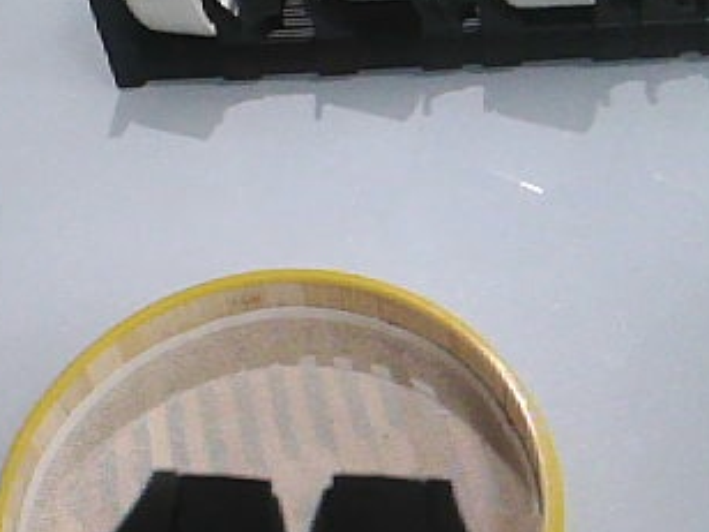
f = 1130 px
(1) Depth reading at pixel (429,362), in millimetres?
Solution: Around 488 millimetres.
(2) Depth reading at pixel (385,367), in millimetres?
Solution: Around 499 millimetres.
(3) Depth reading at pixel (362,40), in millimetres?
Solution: Around 659 millimetres.
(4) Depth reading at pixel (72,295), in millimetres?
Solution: Around 584 millimetres.
